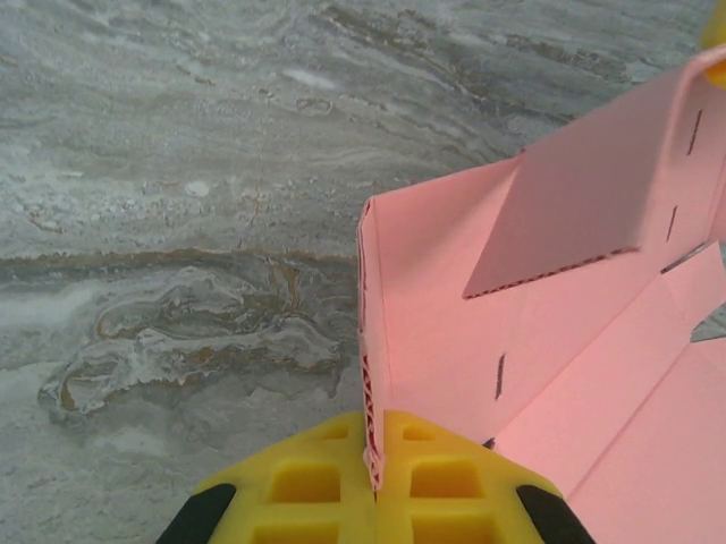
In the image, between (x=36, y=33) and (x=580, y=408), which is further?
(x=36, y=33)

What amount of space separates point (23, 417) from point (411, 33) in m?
0.337

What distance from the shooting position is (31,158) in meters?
0.198

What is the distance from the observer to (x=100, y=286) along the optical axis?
0.572ft

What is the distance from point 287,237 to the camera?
0.209 metres

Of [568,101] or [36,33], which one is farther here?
[568,101]

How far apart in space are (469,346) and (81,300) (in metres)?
0.148

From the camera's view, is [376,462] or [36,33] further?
[36,33]

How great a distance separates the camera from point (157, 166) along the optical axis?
8.38 inches

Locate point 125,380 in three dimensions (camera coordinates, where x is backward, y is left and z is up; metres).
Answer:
(-0.158, 0.087, -0.039)

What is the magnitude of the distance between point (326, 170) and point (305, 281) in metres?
0.071

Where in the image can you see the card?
(567,341)

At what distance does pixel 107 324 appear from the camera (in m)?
0.167

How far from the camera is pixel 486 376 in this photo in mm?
181

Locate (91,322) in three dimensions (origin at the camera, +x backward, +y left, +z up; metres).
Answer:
(-0.166, 0.104, -0.019)

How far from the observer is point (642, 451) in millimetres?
192

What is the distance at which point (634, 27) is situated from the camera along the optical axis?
0.459 meters

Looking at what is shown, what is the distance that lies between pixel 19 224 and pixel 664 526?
287mm
